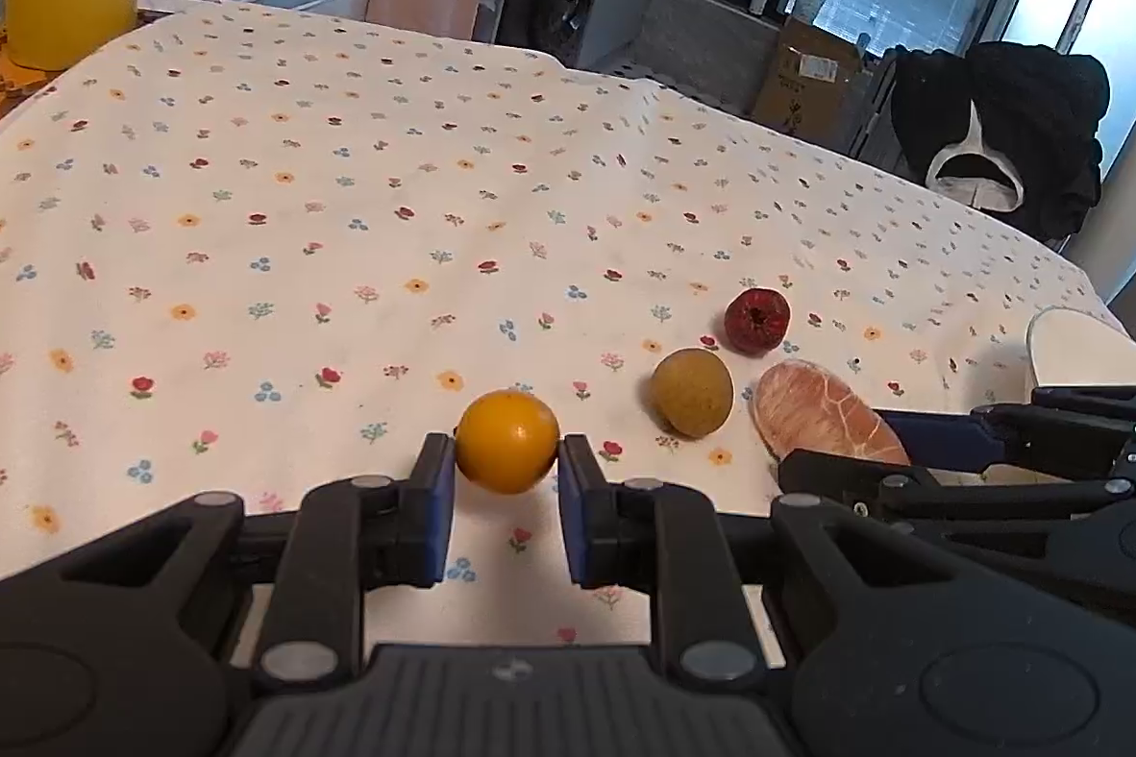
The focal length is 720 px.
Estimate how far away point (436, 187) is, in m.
0.293
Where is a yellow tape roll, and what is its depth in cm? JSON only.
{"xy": [71, 2], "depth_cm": 29.5}
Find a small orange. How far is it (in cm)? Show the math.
Location: (508, 431)
Opposite edges: (487, 489), (525, 393)
Apparent size = sqrt((525 - 487)^2 + (489 - 393)^2) = 103 px
Physical size ≈ 2.3 cm
Distance from the camera = focal length * physical size / apparent size = 720 * 2.3 / 103 = 16.1 cm
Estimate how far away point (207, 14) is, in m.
0.380
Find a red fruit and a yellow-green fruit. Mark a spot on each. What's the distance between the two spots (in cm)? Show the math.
Red fruit: at (759, 314), depth ≈ 25.2 cm
Yellow-green fruit: at (690, 384), depth ≈ 21.0 cm
Gap in the image plane ≈ 4.2 cm
Depth gap = 25.2 - 21.0 = 4.2 cm
Straight-line distance = sqrt(gap in the image plane^2 + depth gap^2) = sqrt(4.2^2 + 4.2^2) = 5.9 cm
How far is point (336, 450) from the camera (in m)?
0.181
